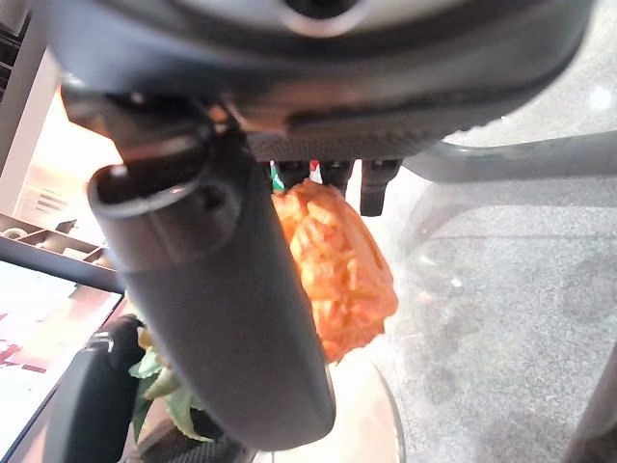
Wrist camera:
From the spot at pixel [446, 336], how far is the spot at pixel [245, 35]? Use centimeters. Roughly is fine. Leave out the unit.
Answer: 64
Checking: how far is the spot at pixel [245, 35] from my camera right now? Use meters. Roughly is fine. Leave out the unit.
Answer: 0.04
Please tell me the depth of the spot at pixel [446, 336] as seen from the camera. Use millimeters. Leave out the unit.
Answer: 576
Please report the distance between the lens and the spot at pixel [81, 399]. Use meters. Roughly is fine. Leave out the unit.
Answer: 0.15
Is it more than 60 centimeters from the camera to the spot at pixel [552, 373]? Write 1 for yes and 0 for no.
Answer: 0
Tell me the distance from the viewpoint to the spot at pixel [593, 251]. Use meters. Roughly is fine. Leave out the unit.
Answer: 0.42
